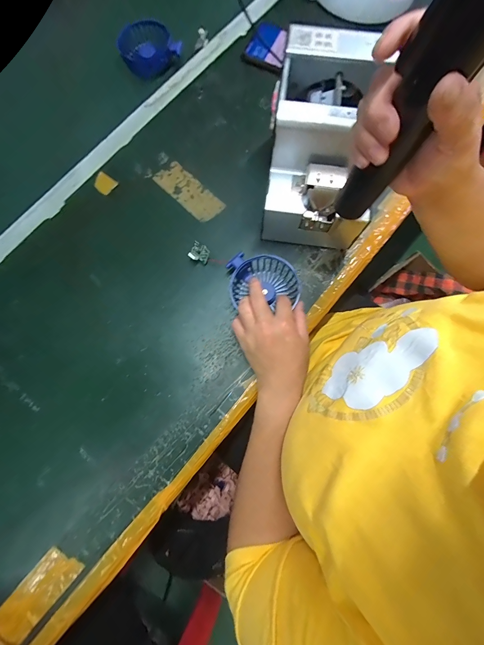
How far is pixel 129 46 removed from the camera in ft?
1.565

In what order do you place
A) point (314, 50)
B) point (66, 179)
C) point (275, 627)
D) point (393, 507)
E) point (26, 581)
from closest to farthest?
point (393, 507) < point (275, 627) < point (314, 50) < point (26, 581) < point (66, 179)

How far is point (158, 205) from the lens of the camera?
1.403ft

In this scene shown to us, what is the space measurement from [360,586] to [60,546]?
1.145 feet

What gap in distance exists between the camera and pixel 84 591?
0.326 meters

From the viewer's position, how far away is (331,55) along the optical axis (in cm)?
29.2

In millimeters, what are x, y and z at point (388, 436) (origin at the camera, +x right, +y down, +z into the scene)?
(119, 93, 235)

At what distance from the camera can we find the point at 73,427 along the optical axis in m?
0.374

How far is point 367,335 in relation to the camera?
30.0cm

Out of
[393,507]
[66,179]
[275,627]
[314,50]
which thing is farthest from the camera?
[66,179]

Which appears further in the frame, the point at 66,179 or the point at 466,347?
the point at 66,179

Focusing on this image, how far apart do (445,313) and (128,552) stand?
1.412ft

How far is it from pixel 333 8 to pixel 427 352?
23.04 inches

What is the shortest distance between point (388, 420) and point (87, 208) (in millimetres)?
466

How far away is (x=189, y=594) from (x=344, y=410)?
106.8cm

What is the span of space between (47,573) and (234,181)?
56.7 cm

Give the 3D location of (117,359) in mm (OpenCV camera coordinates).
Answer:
(-170, 50, 392)

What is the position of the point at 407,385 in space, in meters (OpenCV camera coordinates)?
(0.142, 0.054, 0.247)

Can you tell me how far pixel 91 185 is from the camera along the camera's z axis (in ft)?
1.413

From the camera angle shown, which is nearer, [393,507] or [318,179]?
[393,507]

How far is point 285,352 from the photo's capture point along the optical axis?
1.078ft

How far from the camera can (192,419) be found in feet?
1.224
